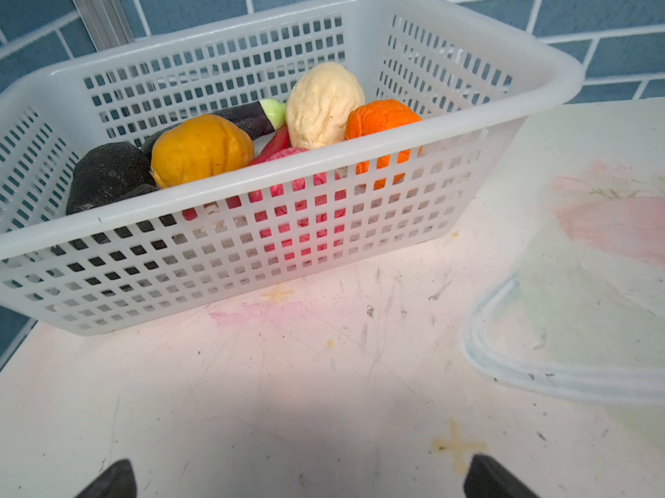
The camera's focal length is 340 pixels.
Of the two, the thin red chili at [273, 146] and the point at [435, 273], the farther is the thin red chili at [273, 146].
The point at [249, 239] sits 19 centimeters from the camera.
Comparing how far the point at [89, 34] and the point at [222, 155] are from the camera, the nearer is the point at [222, 155].
The point at [530, 451] appears at a camera distance of 16 centimeters.
The nearer to the camera, of the point at [85, 42] and the point at [558, 171], is the point at [558, 171].
The point at [530, 451] and the thin red chili at [273, 146] sit about 28 centimeters from each other.
